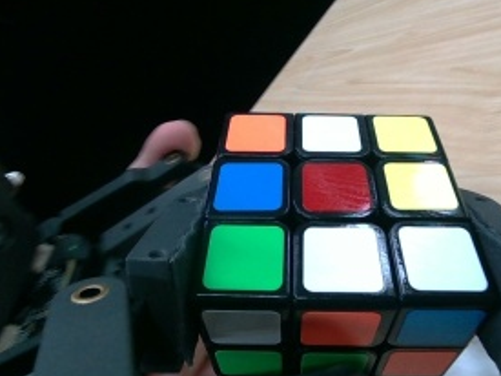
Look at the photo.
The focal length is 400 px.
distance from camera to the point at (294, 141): 9.7 centimeters
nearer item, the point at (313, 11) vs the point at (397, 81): the point at (397, 81)
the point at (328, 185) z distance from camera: 8.7 centimeters
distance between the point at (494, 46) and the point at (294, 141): 26.3 centimeters
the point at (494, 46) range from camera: 27.4 centimeters
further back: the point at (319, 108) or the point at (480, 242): the point at (319, 108)
